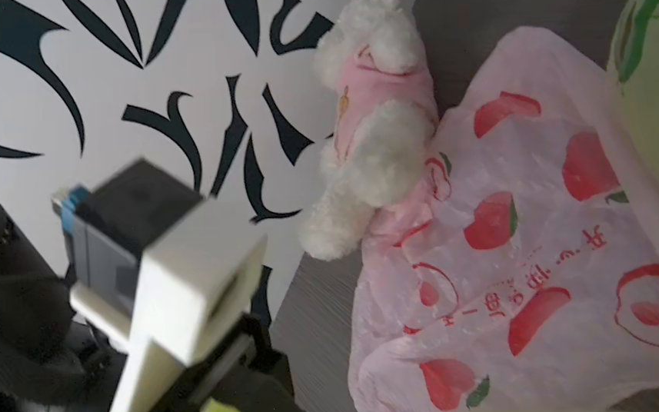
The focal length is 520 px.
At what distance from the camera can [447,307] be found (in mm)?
483

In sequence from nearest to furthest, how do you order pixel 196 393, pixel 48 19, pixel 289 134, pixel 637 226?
pixel 196 393 → pixel 637 226 → pixel 48 19 → pixel 289 134

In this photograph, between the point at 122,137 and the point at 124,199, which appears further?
the point at 122,137

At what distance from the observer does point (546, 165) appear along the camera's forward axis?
0.451m

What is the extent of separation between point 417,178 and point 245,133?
300 millimetres

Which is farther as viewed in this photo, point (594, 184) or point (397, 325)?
point (397, 325)

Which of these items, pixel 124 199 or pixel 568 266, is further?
pixel 568 266

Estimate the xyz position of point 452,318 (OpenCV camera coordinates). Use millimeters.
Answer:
(100, 93, 475)

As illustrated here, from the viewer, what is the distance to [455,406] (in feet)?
1.501

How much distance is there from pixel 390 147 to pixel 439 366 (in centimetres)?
18.8

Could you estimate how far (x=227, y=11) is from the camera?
2.223 feet

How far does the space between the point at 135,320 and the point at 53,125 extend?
54.9cm

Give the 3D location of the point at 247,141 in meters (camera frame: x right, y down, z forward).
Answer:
(-0.121, -0.083, 0.730)

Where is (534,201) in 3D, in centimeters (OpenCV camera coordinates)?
(15.1, 0.1, 45.3)

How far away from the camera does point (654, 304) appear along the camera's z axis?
0.378 meters

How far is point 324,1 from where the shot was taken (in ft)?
2.451

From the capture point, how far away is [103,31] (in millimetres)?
597

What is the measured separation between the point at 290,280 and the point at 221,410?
0.652m

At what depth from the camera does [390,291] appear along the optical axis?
527mm

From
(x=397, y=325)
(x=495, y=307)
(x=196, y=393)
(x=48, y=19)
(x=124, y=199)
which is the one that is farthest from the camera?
(x=48, y=19)

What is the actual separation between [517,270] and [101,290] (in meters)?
0.379

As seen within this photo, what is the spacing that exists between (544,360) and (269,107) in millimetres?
463

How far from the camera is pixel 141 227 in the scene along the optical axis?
12.4cm
